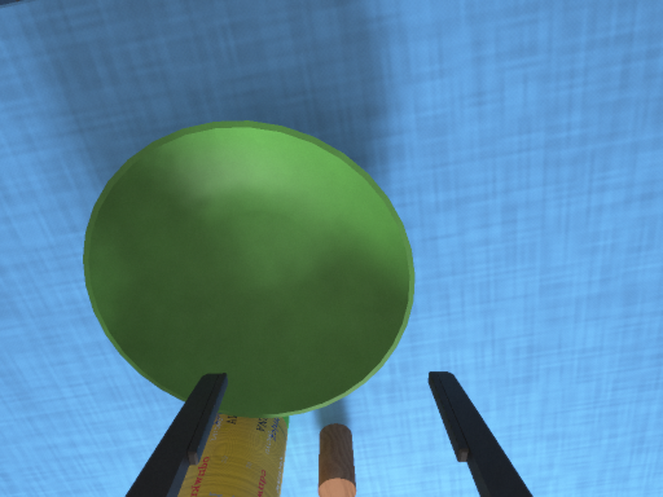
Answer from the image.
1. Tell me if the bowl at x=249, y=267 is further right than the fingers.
nope
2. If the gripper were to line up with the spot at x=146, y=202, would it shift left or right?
left
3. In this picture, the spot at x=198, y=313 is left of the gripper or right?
left
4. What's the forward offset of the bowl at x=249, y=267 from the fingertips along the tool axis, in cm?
12.0 cm
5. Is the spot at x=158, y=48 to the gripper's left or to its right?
left
